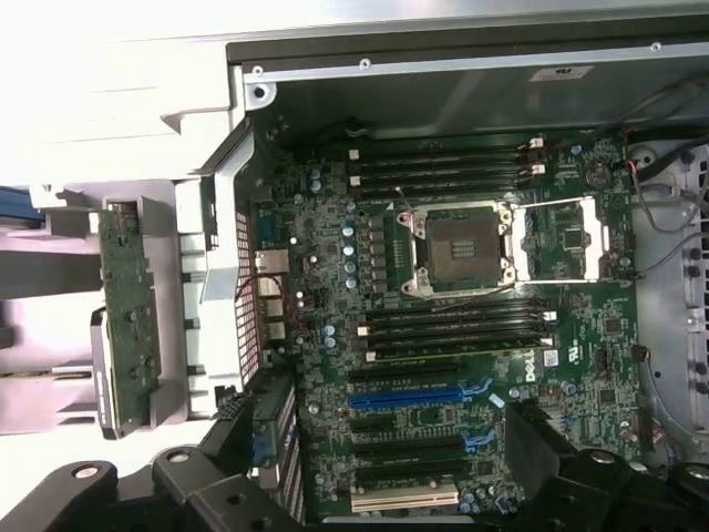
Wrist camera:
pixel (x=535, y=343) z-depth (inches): 13.5
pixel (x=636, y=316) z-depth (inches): 14.1
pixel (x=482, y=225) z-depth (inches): 13.8
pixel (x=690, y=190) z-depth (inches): 14.5
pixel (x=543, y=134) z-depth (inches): 13.6
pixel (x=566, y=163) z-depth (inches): 13.9
